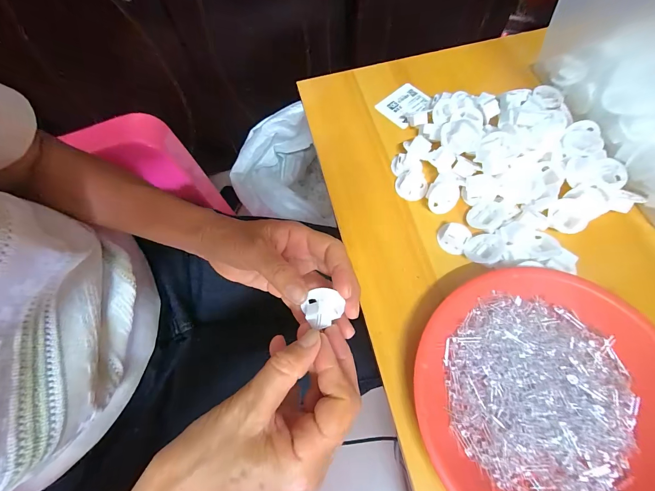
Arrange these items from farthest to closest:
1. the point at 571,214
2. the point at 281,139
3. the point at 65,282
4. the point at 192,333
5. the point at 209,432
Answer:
the point at 281,139, the point at 192,333, the point at 571,214, the point at 65,282, the point at 209,432

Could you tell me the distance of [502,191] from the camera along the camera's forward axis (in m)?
0.295

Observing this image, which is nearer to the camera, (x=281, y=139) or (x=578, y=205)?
(x=578, y=205)

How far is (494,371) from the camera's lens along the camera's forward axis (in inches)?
9.18

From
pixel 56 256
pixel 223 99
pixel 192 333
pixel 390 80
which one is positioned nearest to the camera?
pixel 56 256

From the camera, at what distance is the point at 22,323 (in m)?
0.217

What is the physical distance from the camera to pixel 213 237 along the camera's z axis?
10.45 inches

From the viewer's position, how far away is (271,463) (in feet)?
0.506

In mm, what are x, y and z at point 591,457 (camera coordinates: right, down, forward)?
(185, 148, 212)

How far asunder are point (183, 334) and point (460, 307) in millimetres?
308

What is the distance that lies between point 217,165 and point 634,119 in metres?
0.799

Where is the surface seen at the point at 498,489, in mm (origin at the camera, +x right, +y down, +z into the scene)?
(119, 169, 211)

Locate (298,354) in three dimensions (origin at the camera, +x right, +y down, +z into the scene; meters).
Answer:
(-0.017, 0.066, 0.184)

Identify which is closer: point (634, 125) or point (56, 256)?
point (56, 256)

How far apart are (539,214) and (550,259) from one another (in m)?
0.043

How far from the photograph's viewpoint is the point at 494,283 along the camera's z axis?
0.254 metres

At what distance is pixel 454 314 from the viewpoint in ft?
0.822

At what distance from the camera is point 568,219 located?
286 mm

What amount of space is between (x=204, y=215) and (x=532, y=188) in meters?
0.310

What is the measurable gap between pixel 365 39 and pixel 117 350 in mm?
901

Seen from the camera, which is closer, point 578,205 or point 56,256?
point 56,256

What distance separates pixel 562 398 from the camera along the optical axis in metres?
0.222

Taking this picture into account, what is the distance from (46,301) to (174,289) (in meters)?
0.139
